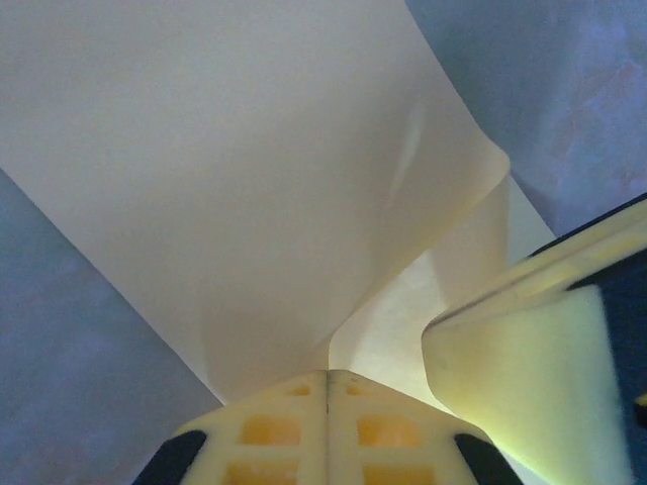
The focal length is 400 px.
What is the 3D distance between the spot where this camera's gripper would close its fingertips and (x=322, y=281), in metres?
0.020

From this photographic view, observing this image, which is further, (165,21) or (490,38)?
(490,38)

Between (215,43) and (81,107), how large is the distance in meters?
0.032

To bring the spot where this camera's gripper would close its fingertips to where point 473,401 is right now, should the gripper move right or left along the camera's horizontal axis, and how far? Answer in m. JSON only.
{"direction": "right", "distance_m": 0.028}

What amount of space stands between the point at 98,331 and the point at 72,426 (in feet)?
0.063

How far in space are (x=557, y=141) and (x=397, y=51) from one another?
0.196ft

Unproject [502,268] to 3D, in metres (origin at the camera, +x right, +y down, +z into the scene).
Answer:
(0.052, 0.008, 0.115)

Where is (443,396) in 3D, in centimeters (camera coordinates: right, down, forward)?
(2.5, 3.3, 8.4)

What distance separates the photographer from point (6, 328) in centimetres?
7.5

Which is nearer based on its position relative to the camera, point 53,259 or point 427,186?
point 53,259

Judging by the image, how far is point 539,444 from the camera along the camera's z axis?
0.064m

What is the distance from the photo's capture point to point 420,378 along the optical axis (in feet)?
0.345

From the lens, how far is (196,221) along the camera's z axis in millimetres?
87

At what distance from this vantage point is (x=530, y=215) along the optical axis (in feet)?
0.390

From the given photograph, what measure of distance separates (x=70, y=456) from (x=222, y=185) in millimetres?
63

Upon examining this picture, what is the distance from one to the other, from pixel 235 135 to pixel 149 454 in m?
0.071

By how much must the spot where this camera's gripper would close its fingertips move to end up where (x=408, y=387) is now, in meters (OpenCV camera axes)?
(0.021, 0.008, 0.009)

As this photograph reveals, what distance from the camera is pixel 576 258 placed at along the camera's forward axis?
0.073 metres

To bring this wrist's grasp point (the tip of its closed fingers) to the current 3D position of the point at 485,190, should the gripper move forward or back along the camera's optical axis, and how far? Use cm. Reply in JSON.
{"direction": "forward", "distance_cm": 1.8}

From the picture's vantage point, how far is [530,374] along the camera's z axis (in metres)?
0.063

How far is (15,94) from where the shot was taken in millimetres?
76

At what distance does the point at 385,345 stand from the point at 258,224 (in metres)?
0.045

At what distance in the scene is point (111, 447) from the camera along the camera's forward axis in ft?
0.265

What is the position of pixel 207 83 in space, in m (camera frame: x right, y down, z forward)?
(-0.026, -0.036, 0.088)

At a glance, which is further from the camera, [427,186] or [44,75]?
[427,186]
